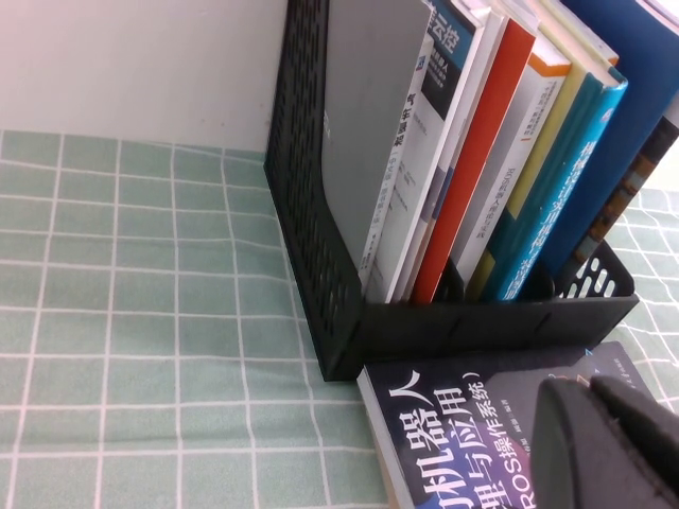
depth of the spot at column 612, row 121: 43.2 centimetres.
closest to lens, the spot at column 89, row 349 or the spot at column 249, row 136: The spot at column 89, row 349.
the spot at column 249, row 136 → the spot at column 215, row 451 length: 34.0 centimetres.
